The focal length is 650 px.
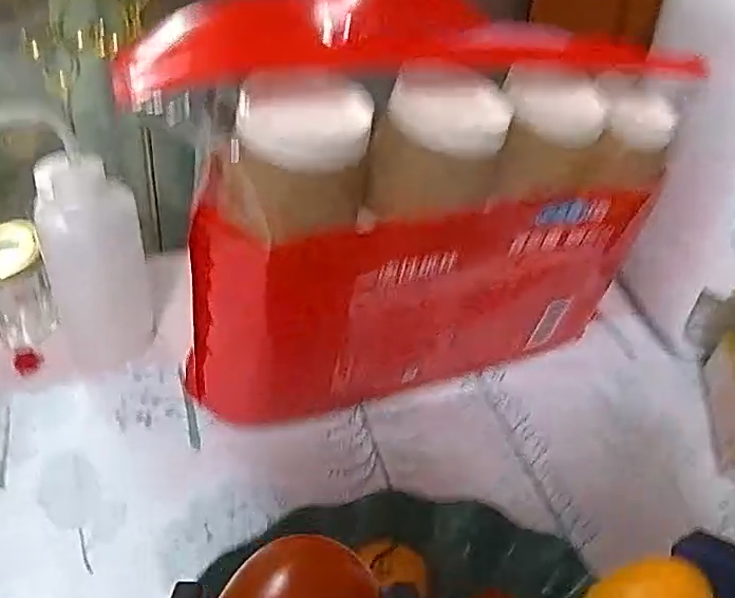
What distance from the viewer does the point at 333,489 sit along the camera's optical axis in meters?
0.34

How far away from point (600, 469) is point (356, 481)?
15.2 cm

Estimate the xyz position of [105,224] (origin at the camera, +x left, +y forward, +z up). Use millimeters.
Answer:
(145, 345, 47)

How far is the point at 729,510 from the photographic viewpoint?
1.167 ft

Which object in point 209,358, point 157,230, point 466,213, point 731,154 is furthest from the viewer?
point 157,230

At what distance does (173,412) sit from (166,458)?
3.3cm

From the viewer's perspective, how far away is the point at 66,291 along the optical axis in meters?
0.36

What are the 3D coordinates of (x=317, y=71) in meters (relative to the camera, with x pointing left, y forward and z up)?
(0.017, 0.248, 0.091)

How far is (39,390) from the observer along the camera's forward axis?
0.37m

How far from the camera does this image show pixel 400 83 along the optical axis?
27.3cm

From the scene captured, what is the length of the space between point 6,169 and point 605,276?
0.39m

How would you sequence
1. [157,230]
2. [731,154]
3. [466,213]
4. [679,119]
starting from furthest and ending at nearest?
1. [157,230]
2. [679,119]
3. [731,154]
4. [466,213]

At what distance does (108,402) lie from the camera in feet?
1.20

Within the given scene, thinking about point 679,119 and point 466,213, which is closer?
point 466,213

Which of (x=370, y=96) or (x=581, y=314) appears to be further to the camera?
(x=581, y=314)

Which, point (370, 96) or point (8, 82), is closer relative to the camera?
point (370, 96)

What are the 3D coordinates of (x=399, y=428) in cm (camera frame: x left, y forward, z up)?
(-1.9, 37.7, -7.5)

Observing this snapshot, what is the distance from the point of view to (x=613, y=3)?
0.48 m

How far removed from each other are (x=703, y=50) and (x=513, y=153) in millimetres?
191

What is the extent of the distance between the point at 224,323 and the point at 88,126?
24.9cm

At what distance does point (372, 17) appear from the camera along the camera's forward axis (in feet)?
0.85

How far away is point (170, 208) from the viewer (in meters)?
0.50

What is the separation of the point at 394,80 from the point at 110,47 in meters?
0.25
